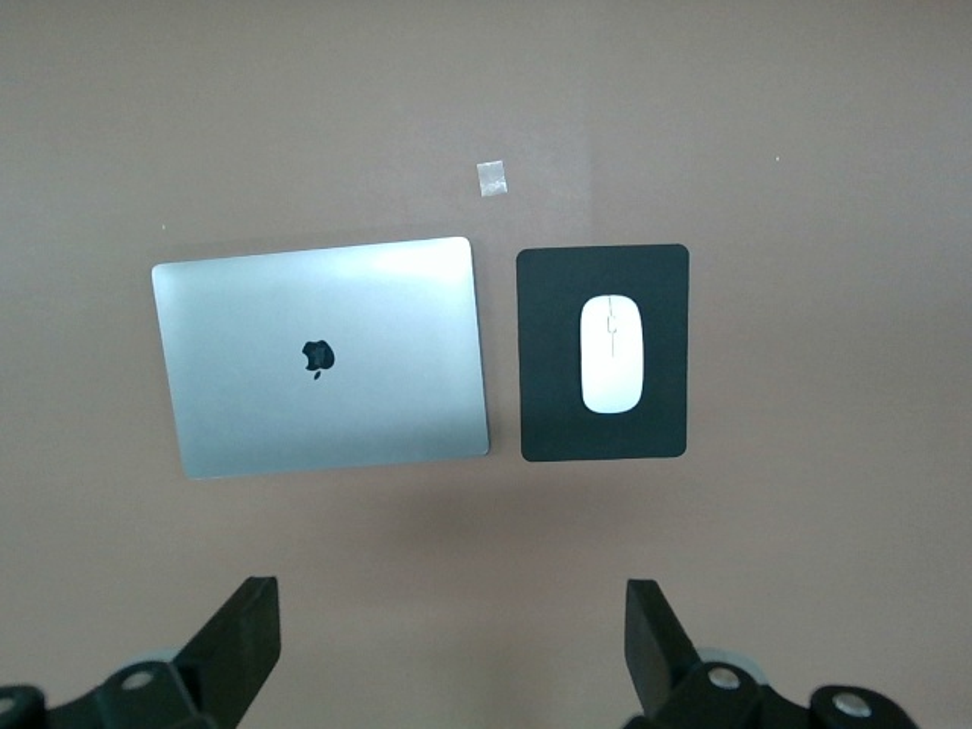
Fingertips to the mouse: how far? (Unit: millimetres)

That's about 430mm.

